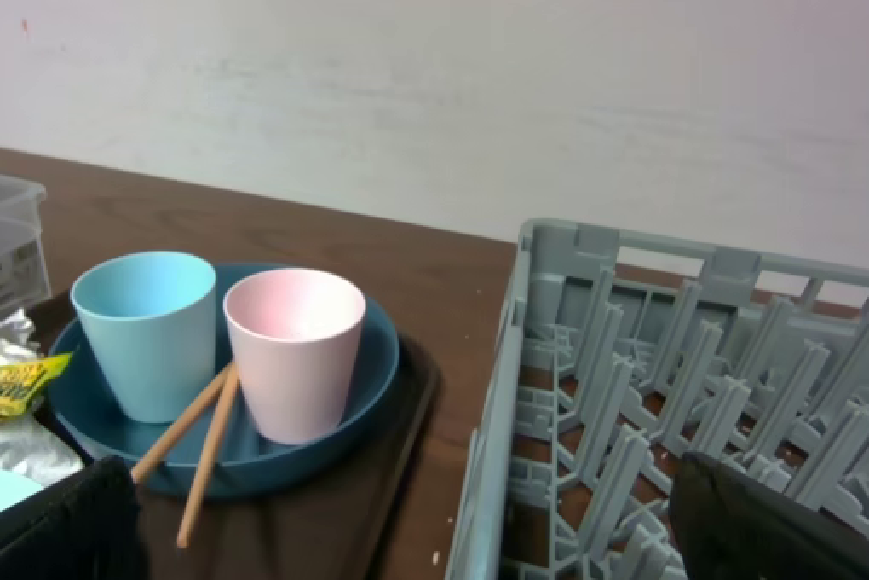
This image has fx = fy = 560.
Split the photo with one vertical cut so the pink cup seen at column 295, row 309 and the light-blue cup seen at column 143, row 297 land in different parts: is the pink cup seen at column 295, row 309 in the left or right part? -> right
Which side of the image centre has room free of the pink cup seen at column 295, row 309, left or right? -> right
